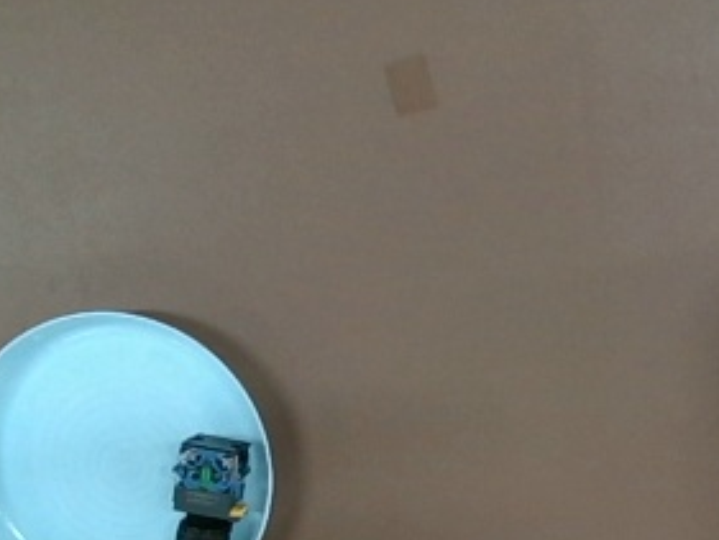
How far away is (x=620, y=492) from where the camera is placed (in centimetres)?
54.5

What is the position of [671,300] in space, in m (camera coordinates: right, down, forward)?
(0.173, 0.017, 0.535)

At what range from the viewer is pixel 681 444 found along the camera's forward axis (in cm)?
53.7

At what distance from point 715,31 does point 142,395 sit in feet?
1.252

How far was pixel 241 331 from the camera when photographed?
584 millimetres

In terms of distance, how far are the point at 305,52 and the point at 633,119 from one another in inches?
7.25

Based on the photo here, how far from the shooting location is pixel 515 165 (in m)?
0.548

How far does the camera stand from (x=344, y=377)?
57.3 centimetres

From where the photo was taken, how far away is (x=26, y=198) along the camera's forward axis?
605mm

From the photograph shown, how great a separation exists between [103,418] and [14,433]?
55 mm

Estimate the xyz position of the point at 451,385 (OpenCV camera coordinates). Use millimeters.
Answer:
(53, 66, 561)

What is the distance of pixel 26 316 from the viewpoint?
1.996 ft

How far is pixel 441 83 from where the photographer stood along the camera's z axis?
0.554m

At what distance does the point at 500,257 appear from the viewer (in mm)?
553

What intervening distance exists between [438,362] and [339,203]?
10.5 cm

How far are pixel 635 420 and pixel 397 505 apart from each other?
0.479 ft

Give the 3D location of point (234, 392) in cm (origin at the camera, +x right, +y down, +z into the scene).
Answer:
(-7.0, 7.1, 58.1)

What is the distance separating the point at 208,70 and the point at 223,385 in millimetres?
176

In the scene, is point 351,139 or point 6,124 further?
point 6,124
